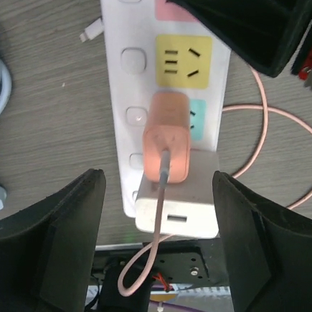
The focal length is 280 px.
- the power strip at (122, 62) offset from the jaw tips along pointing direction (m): 0.07
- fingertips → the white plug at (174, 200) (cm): 3
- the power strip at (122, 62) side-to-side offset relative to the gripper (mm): 23 left
